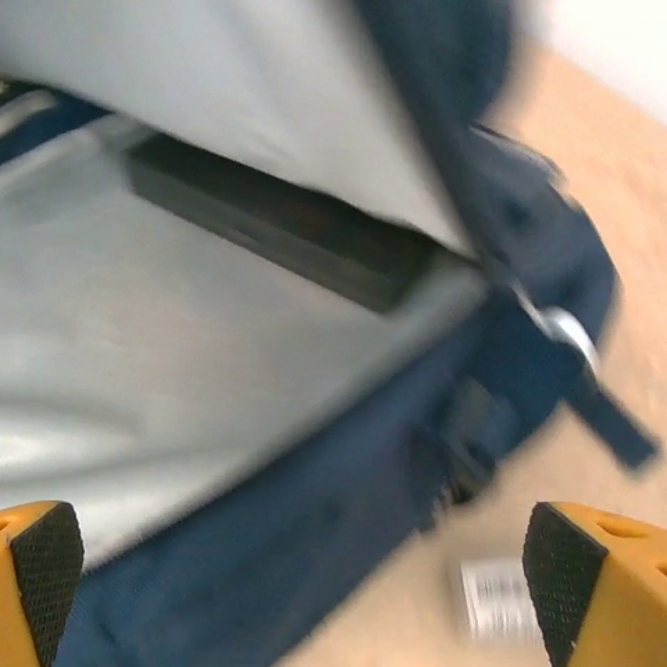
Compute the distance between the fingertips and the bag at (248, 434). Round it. Approx. 18 centimetres.
